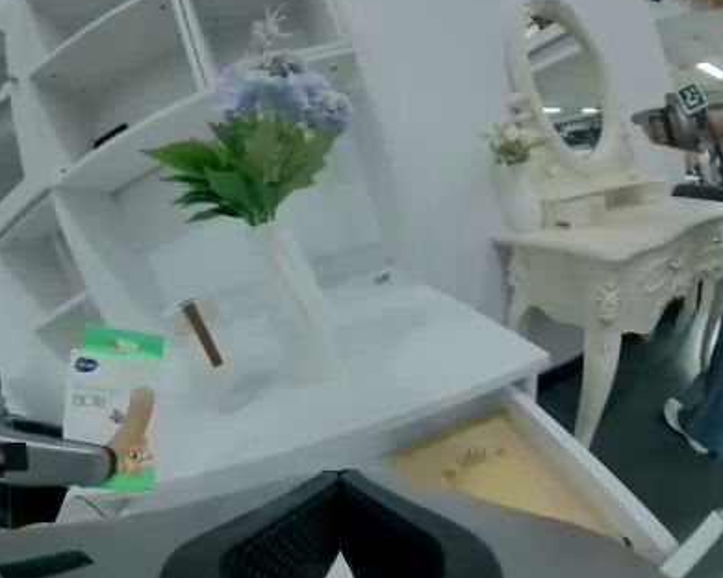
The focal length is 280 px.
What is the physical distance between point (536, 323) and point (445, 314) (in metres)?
0.747

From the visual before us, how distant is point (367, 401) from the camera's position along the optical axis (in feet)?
0.949

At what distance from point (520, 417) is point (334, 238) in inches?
25.62

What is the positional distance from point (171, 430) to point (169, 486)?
0.383 feet

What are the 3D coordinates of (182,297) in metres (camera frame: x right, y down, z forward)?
(-0.529, 0.012, 0.745)

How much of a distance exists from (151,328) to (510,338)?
0.824 metres

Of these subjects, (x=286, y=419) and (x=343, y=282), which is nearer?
(x=286, y=419)

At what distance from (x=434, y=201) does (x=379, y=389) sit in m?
0.685

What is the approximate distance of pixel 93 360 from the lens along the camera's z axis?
0.149 metres

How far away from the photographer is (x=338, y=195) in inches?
30.69

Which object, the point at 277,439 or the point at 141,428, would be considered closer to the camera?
the point at 141,428

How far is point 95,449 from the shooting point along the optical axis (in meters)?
0.122

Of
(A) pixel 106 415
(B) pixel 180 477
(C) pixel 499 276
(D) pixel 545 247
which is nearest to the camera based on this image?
(A) pixel 106 415

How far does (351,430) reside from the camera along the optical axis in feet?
0.825

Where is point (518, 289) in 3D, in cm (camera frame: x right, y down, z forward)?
(51.7, -0.8, 87.0)

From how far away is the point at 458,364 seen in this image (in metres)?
0.310

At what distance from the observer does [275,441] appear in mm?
259

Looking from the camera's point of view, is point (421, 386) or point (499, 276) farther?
point (499, 276)

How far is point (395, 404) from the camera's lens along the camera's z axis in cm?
27.3

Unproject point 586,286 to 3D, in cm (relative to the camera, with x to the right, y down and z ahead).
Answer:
(54.6, -2.3, 58.8)

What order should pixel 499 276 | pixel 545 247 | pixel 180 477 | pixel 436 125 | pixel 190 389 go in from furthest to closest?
pixel 499 276 > pixel 436 125 > pixel 545 247 > pixel 190 389 > pixel 180 477

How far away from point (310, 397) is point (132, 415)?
207 mm

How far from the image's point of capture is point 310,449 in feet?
0.808
